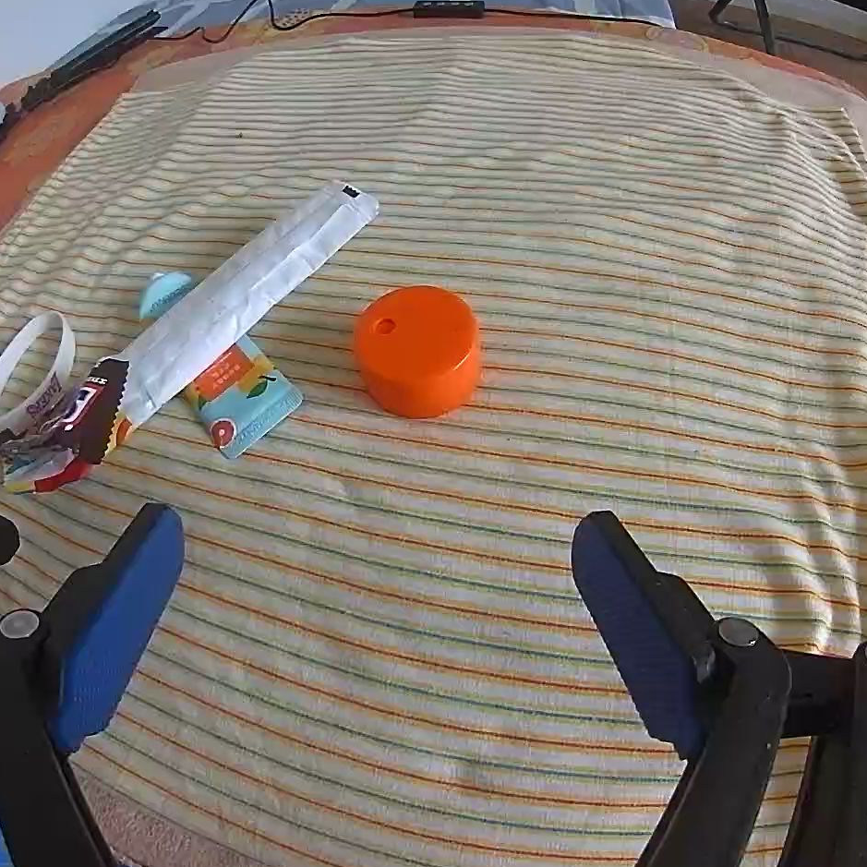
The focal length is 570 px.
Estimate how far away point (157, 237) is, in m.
0.29
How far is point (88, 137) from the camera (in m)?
0.41
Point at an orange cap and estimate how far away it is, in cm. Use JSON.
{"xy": [417, 348], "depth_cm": 19.5}
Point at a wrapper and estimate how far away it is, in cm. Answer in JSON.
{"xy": [83, 411], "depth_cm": 18.6}
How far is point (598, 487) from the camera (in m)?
0.17
